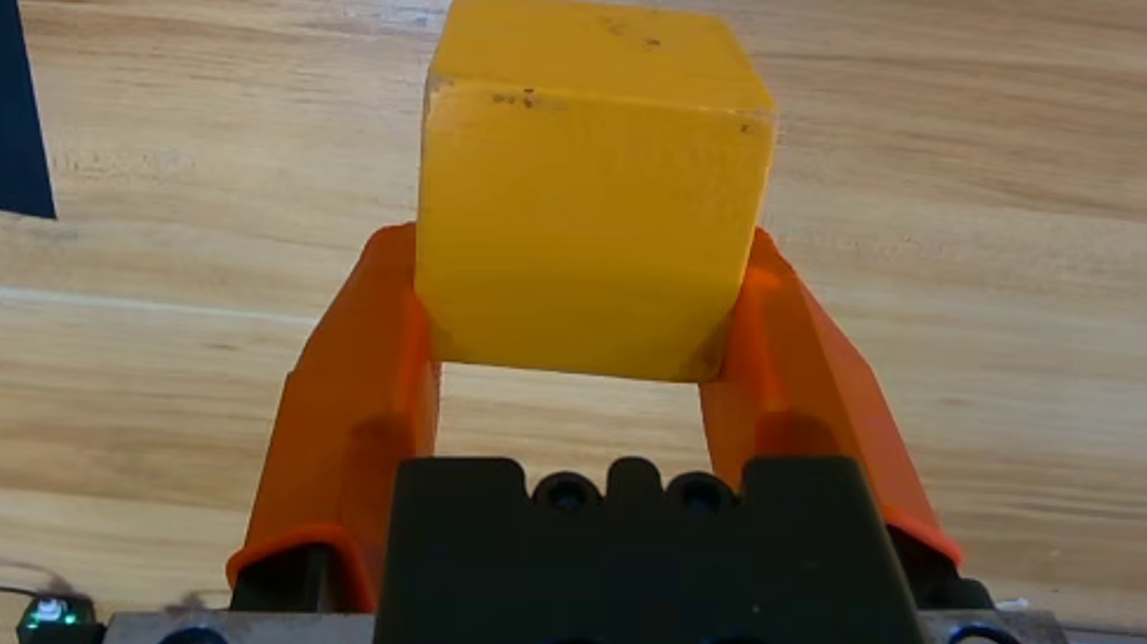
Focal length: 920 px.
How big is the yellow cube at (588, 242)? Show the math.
Actual size ≈ 5.4 cm
Endpoints: (576, 370), (611, 5)
Size in pixels = √((611 - 576)² + (370 - 5)²) = 367 px
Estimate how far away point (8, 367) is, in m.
0.30
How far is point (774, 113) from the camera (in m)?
0.11
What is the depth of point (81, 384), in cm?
30.5
